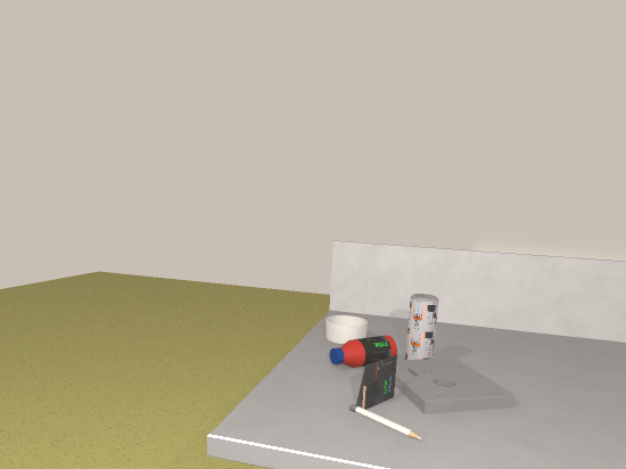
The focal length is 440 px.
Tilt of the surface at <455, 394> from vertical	88°
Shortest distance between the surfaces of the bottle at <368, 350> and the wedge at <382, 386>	4.1in
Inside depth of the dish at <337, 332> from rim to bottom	1.5in
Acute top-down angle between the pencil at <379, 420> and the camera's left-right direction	45°
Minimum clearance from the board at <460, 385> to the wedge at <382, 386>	0.8in
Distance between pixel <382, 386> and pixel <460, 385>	5.4in
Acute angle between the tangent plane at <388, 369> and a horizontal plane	90°
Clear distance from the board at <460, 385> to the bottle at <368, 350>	0.5in
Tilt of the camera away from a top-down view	86°
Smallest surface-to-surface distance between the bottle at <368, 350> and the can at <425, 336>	1.0in
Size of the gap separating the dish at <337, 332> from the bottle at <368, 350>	3.2in
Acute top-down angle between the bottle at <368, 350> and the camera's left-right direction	31°
